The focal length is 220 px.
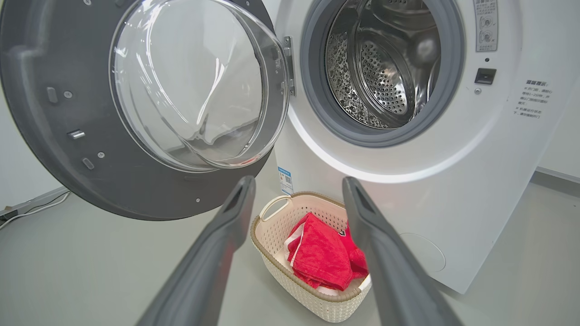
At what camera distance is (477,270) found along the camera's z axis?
0.392m

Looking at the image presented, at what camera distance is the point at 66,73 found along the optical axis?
0.206 meters

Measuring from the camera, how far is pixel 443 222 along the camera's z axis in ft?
1.310

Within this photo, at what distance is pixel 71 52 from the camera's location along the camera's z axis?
0.205 metres

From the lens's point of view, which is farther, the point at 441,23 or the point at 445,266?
the point at 445,266

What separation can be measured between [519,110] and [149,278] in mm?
809

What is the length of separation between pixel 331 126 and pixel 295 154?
0.156m

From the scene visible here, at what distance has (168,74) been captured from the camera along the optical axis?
28.3 cm

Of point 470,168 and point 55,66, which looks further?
point 470,168

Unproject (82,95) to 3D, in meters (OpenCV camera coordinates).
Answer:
(-0.207, -0.068, 0.221)

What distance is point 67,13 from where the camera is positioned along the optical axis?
195 mm

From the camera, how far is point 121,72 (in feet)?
0.809

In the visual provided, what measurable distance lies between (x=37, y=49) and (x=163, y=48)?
4.67 inches

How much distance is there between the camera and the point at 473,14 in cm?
26.2

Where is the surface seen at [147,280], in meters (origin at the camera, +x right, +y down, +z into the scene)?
(-0.362, 0.308, 0.574)

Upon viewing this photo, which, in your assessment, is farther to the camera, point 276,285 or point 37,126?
point 276,285

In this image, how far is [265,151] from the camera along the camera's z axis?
39.0cm

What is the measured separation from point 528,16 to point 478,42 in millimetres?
55

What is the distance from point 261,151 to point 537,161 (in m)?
0.380

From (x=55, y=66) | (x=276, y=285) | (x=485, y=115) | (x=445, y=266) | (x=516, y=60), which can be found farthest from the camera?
(x=276, y=285)

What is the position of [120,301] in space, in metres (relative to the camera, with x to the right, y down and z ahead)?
(-0.405, 0.339, 0.530)

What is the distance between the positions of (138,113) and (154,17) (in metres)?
0.115

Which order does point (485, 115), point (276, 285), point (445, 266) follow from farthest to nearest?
1. point (276, 285)
2. point (445, 266)
3. point (485, 115)
